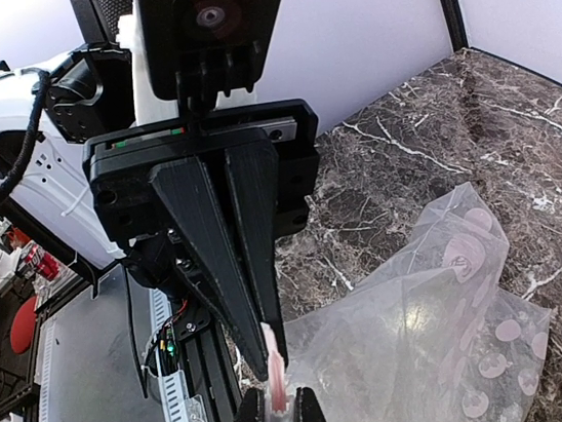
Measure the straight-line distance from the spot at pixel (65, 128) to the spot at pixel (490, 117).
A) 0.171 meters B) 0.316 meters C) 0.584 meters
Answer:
C)
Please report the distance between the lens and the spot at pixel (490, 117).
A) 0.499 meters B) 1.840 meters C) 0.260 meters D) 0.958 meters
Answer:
A)
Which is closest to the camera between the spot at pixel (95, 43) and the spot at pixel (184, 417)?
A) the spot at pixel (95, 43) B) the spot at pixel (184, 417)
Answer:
A)
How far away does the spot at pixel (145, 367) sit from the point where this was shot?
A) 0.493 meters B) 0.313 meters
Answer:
A)
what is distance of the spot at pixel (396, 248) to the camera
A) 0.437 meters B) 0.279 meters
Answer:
A)
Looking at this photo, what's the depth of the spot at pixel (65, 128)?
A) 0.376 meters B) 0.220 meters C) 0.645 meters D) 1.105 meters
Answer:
B)
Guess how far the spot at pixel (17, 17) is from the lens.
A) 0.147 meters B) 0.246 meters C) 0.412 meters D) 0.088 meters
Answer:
C)
